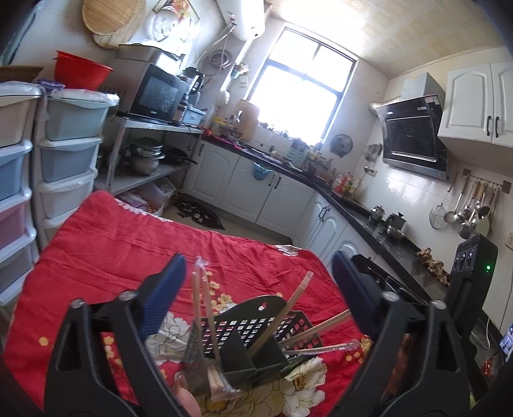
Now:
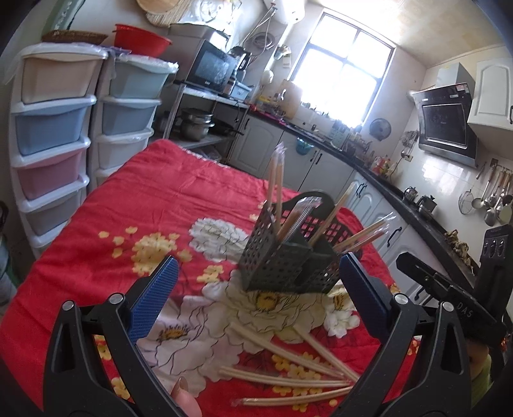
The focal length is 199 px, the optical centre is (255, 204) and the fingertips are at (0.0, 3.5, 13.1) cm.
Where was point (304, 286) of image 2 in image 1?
[257, 380]
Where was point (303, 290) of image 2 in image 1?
[257, 382]
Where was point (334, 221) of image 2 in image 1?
[287, 314]
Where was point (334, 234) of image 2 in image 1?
[288, 322]
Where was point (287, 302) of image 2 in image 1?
[239, 400]
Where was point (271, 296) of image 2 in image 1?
[219, 400]
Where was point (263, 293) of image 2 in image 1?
[211, 397]
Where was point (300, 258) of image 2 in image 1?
[243, 375]
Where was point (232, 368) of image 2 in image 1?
out of view
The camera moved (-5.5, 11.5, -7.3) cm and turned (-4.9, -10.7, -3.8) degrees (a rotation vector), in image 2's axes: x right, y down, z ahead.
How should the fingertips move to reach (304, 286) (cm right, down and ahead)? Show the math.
Same point in image 1: (257, 380)
Lens distortion: too large to triangulate
Depth by eye ≈ 30.5 cm
Right of the camera ≈ 8.1 cm
Down from the camera ≈ 13.7 cm
From the fingertips = (right, down, depth) − fingertips = (8.1, 13.7, 30.5) − (0.0, 3.5, 13.1) = (8.1, 10.2, 17.4) cm
Would the fingertips close on that exact spot? no
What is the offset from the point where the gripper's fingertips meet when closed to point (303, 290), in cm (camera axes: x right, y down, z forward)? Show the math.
Same point in image 1: (257, 382)
Lens distortion: too large to triangulate
Depth by eye ≈ 30.9 cm
Right of the camera ≈ 8.2 cm
Down from the camera ≈ 14.7 cm
From the fingertips = (right, down, depth) − fingertips = (8.2, 14.7, 30.9) − (0.0, 3.5, 13.1) = (8.2, 11.2, 17.8) cm
Would the fingertips close on that exact spot? no
